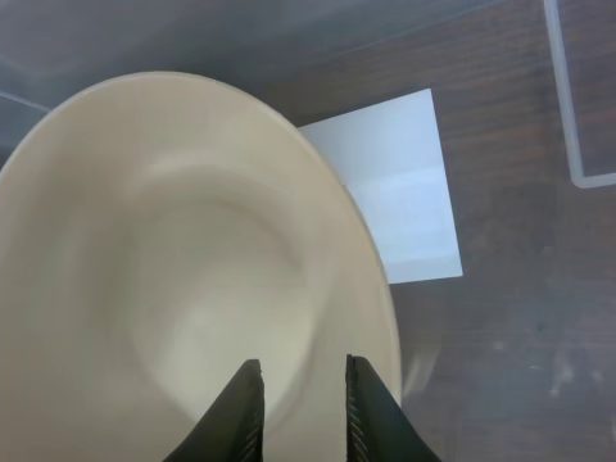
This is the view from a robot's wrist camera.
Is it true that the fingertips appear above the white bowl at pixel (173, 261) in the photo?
no
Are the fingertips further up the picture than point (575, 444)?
yes
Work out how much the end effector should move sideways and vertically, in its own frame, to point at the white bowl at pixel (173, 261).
left: 6.0 centimeters, then down: 2.9 centimeters
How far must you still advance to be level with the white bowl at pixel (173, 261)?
11.0 centimeters
